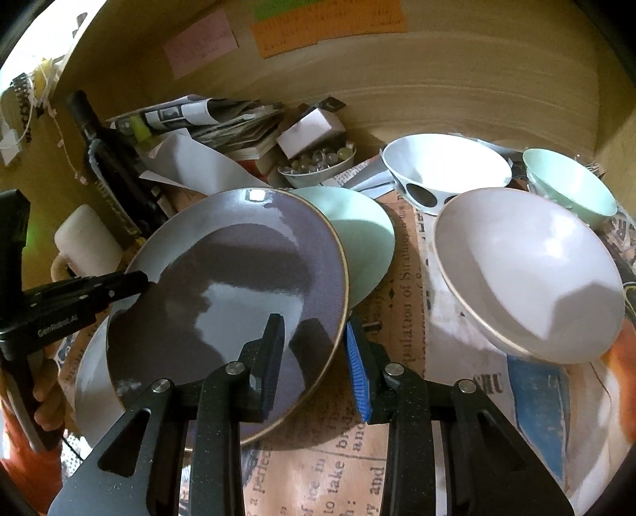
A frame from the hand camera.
Q1. For the log: distance between the wooden wall at (437, 79) and the spot at (397, 216) in millimeters? A rough figure will do. Answer in a sentence.
A1. I'd say 199 millimeters.

Q2. Please estimate how far the dark grey plate at (239, 286) lies from the spot at (420, 236). (Unit: millimeters) A rough figure will do. Answer in a sentence.
A2. That's roughly 166 millimeters.

